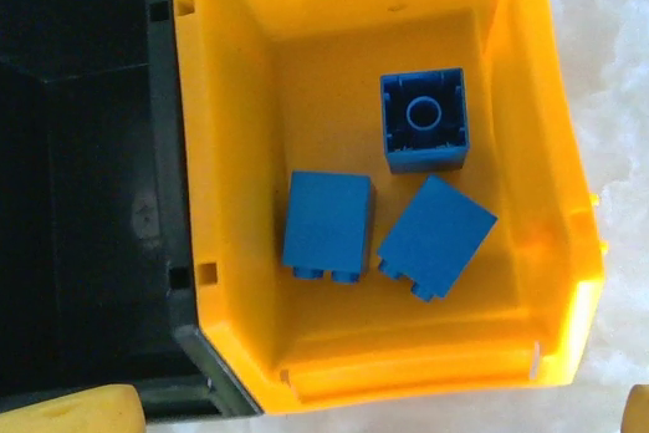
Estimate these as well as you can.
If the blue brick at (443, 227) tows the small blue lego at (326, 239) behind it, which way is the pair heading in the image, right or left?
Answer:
right
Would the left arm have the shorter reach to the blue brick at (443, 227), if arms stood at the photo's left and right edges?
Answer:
no
